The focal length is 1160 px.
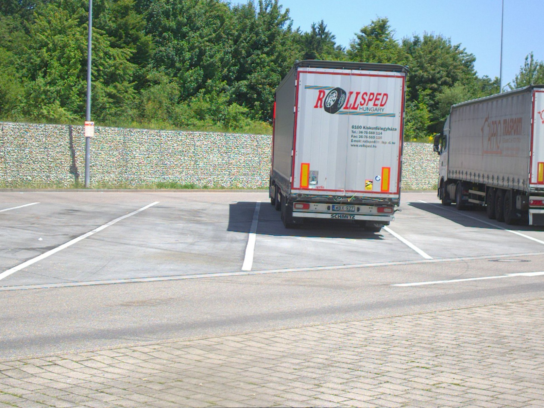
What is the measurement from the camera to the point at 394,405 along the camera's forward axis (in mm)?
7207

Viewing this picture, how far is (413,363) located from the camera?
29.0 ft

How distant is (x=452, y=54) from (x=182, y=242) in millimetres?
50418

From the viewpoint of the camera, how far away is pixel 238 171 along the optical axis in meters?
54.4

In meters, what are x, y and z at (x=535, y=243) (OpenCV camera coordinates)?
(6.23, 0.92, 27.54)

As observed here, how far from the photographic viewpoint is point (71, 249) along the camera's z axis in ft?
69.8

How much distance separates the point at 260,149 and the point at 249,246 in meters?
32.4

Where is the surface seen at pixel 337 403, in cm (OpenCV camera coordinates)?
(41, 125, 733)

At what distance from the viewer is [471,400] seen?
7.53 m

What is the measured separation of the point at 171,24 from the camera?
56990 millimetres

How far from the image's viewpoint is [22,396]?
717 centimetres

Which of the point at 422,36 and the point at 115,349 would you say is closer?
the point at 115,349

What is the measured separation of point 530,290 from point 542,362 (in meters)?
6.79

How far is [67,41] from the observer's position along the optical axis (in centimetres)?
5138

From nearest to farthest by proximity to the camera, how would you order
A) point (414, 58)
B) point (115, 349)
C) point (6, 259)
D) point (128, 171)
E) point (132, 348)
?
point (132, 348) → point (115, 349) → point (6, 259) → point (128, 171) → point (414, 58)

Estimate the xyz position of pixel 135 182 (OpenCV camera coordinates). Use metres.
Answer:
(-5.86, -0.93, 49.94)

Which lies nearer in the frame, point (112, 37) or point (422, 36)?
point (112, 37)

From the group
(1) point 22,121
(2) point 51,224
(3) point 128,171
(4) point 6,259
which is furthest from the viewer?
(3) point 128,171

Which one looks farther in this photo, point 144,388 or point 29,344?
point 29,344

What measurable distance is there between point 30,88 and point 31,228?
2412 centimetres

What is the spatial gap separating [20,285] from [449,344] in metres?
7.92

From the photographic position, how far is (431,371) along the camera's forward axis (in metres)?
8.47

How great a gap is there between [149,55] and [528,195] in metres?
26.5
